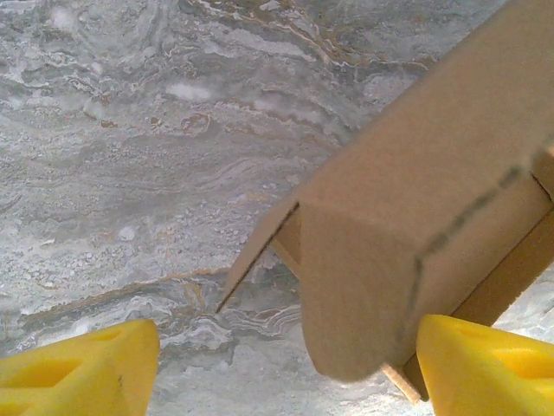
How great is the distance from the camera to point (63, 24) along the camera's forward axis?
0.255 m

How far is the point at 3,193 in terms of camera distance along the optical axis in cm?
23.7

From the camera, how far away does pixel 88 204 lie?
241 millimetres

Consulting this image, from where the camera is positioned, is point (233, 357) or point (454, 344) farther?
point (233, 357)

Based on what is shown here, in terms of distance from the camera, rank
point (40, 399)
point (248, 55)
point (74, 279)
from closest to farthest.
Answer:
point (40, 399) < point (74, 279) < point (248, 55)

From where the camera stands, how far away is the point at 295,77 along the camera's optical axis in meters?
0.265

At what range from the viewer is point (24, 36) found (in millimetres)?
252

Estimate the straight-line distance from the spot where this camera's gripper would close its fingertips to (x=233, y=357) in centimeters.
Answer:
16.2

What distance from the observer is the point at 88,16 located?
0.258 metres

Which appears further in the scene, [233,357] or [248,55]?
[248,55]

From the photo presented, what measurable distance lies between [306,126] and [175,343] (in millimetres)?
184

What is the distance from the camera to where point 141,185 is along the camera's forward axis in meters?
0.245

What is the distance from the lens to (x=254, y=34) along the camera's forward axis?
0.875 feet

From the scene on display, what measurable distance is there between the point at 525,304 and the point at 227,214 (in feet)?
0.776

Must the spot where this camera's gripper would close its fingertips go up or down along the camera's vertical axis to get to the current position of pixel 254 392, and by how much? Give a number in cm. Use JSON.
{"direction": "down", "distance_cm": 9.2}

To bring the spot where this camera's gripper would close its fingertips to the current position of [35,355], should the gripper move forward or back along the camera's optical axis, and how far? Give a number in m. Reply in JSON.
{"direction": "back", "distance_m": 0.023}

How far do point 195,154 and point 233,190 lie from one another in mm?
39

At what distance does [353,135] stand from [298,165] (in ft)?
0.164

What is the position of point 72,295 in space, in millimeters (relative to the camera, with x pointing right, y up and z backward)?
(-144, -60, -232)

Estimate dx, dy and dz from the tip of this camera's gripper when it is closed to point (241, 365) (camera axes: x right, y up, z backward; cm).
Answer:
(-2.9, -7.4, -14.3)

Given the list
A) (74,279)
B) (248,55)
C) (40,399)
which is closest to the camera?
(40,399)

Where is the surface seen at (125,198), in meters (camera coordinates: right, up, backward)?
(-0.112, 0.008, -0.243)

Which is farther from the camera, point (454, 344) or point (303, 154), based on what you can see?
point (303, 154)

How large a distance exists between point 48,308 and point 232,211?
0.465ft

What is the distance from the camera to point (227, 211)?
24.8 centimetres

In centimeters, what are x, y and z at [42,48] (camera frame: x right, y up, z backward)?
(-17.9, 12.0, -25.2)

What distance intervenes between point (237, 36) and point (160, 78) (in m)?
0.068
